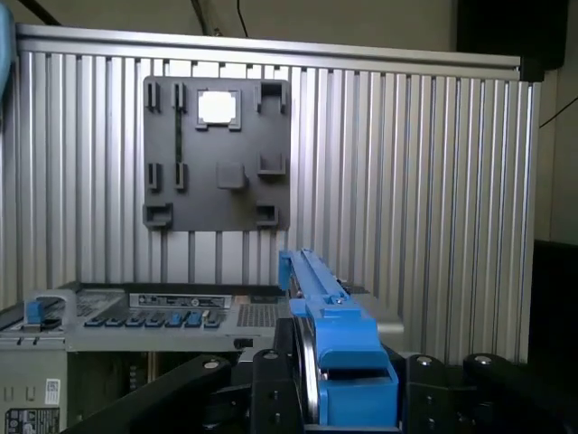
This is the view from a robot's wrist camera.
A string stretched from the point at (288, 93) to the point at (455, 33) would measure 1221 mm.
The camera is separated from the point at (273, 284) by 529 mm.
From the viewpoint, the point at (455, 33) is farther than the point at (288, 93) by approximately 870 mm.
The depth of the point at (246, 344) is 357 mm.
As far as I can tell, the point at (194, 86) is 498 mm from the camera.
